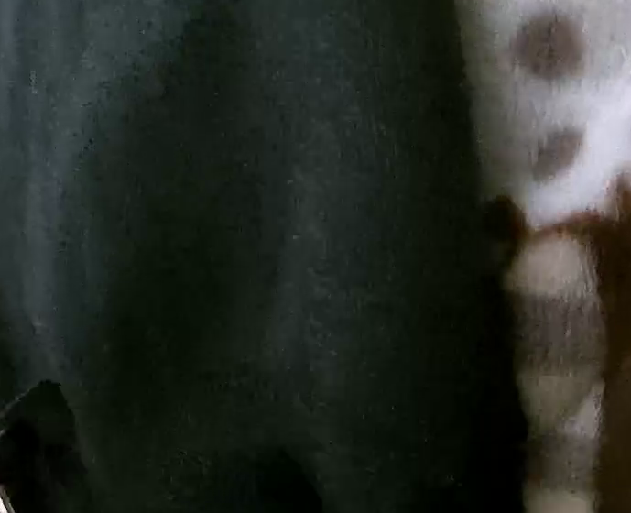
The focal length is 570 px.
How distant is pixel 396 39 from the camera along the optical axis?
0.230 feet

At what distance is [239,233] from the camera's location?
0.09 meters

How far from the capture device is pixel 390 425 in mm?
80

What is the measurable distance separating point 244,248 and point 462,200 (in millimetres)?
38

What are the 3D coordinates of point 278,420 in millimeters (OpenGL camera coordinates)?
(-7, -28, -95)

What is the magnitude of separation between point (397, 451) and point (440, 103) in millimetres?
51

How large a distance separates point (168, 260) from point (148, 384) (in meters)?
0.03

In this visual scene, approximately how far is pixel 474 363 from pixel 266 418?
1.62 inches

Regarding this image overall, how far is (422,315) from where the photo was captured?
7.5 centimetres

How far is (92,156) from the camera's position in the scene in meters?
0.11

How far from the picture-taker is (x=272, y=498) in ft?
0.33

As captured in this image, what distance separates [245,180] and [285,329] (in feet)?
0.08

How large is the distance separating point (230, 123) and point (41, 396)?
104 millimetres

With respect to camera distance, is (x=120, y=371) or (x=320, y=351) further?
(x=120, y=371)

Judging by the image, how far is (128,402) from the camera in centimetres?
11.7

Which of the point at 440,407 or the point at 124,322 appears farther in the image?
the point at 124,322

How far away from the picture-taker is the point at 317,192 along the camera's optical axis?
3.17 inches

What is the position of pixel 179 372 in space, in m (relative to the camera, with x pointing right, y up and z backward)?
(-0.027, -0.023, -0.108)

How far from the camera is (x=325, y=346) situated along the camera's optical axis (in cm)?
8.3

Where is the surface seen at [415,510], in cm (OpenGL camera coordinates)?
(1.6, -4.0, -8.1)
